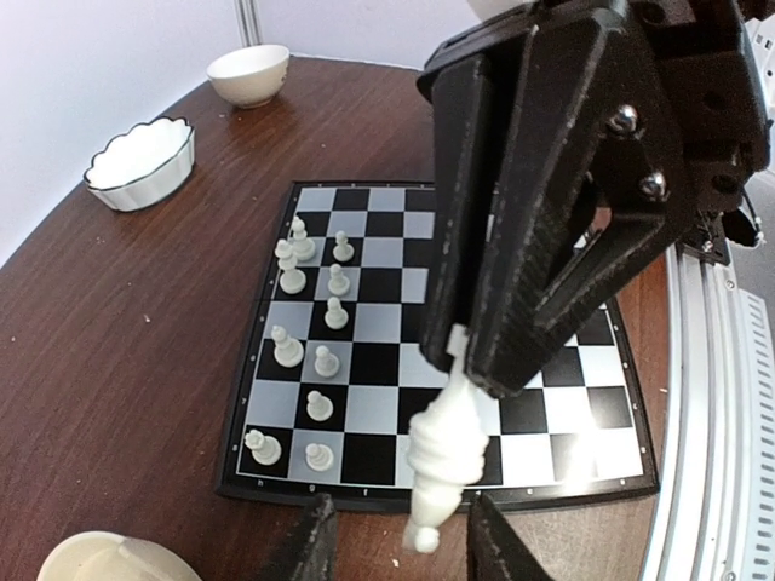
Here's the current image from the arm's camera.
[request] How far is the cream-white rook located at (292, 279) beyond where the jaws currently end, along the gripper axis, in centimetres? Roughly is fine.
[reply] 21 centimetres
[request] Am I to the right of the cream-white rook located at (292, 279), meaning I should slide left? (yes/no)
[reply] yes
